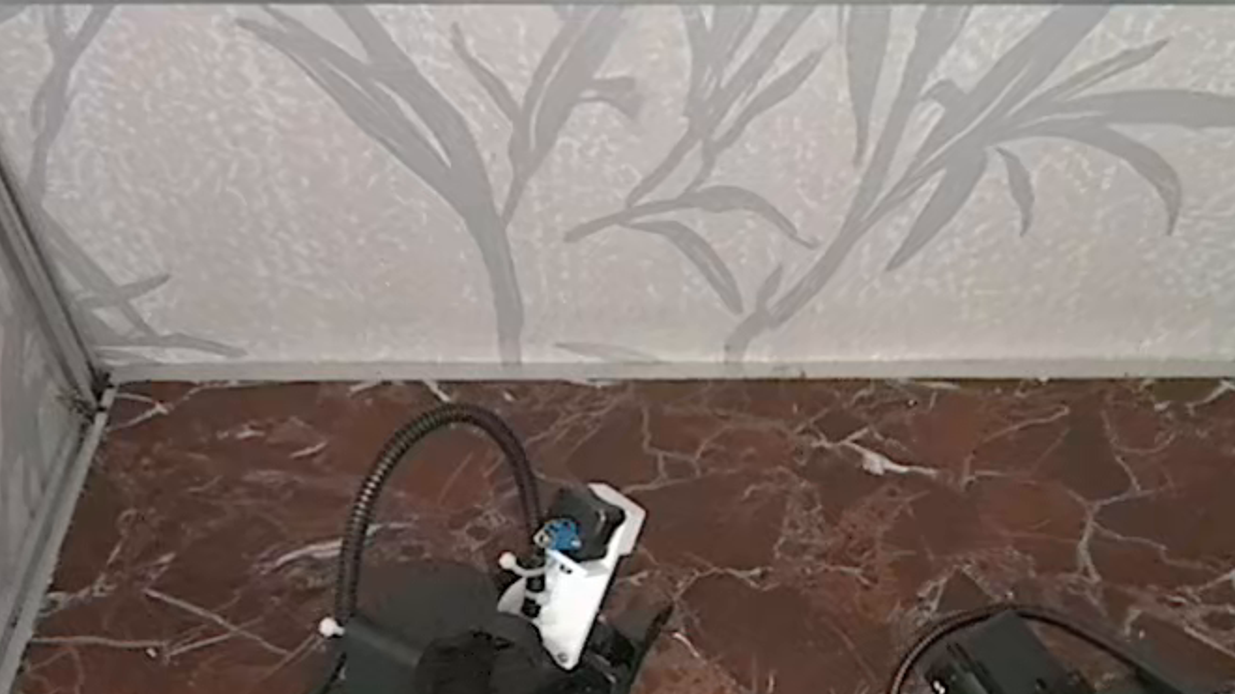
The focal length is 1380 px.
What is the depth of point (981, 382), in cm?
124.3
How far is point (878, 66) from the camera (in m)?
1.05
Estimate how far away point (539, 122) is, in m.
1.08
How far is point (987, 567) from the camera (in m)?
1.11
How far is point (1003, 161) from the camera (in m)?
1.12
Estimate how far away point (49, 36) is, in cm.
101.6
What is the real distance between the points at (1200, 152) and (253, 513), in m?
0.83
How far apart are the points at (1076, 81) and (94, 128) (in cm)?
76.7
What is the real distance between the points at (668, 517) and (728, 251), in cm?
23.7
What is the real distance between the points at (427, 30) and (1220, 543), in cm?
74.5
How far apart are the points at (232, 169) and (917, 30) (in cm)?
55.2
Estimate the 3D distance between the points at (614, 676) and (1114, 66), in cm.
65.5
